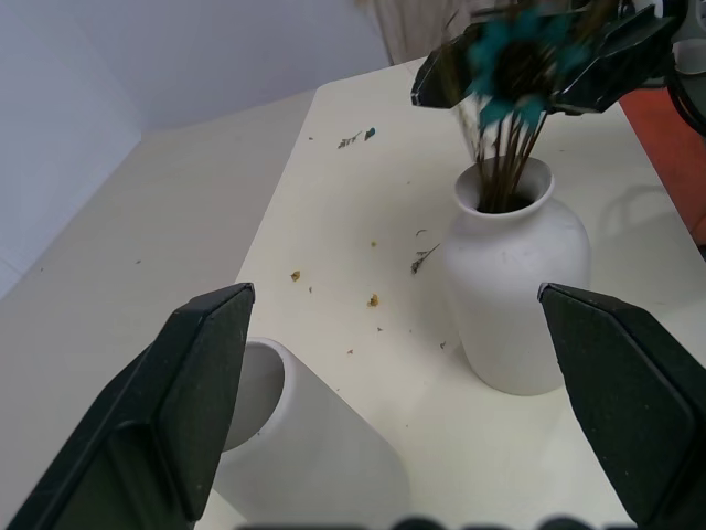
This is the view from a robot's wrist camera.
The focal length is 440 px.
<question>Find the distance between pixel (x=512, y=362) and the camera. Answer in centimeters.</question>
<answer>24.0 centimeters</answer>
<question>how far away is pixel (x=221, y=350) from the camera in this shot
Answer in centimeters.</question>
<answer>8.0 centimeters</answer>
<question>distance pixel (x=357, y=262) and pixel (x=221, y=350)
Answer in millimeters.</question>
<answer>320 millimeters</answer>
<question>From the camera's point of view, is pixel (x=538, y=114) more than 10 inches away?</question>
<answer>No</answer>
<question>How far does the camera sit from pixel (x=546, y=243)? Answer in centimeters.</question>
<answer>19.7 centimeters</answer>
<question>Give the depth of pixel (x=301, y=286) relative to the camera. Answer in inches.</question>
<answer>15.8 inches</answer>
